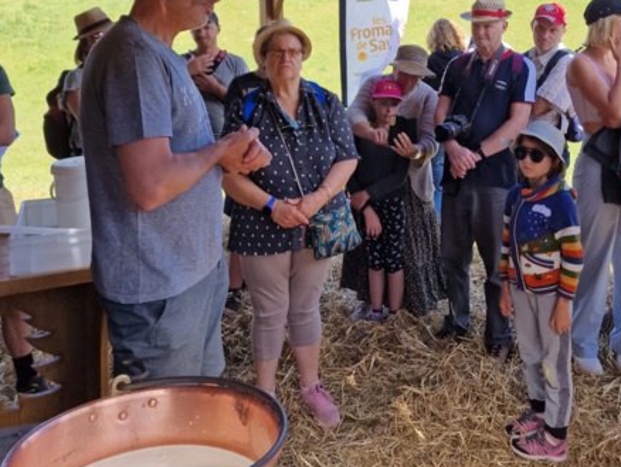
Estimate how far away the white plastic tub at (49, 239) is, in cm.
247.1
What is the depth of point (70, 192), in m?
2.703
